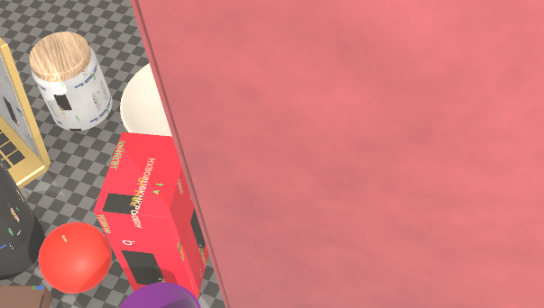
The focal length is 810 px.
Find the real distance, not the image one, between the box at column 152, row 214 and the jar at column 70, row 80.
Approximately 28.4 cm
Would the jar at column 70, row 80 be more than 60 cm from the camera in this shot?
Yes
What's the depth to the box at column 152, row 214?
Approximately 73.5 cm
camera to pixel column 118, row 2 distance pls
Approximately 115.5 cm
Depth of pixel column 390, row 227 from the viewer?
Approximately 55.0 cm
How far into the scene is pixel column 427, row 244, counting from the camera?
Approximately 55.4 cm
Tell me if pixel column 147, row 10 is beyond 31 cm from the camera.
Yes
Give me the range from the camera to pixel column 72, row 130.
Approximately 101.4 cm
